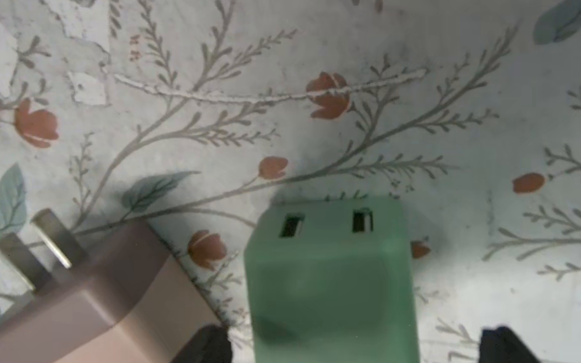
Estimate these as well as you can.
**In the actual world, the spot at 323,359 is how far from the mint green cube-shaped plug at pixel 332,304? Use inches.**
Roughly 0.5 inches in a straight line.

**ok so the spot at 323,359 and the spot at 165,232, which one is further away from the camera in this shot**
The spot at 165,232 lies farther out.

**Determine whether the spot at 495,249 is positioned farther from the camera than the spot at 488,63.**
yes

**Is the mint green cube-shaped plug at pixel 332,304 less than 7 inches from the camera?**
yes

**How far off is the spot at 402,82 from whoever took this picture? Use inches.**
The depth is 4.3 inches.

**Can you tell how far the spot at 223,296 is from the camera? Use inches.**
Approximately 5.7 inches.

**Could you estimate how far the spot at 95,41 is from the camera? Use inches.**
I'd say 4.7 inches.

**Report the point-to-point distance between the spot at 488,63 and the spot at 402,82. Use inches.**
0.9 inches or so.

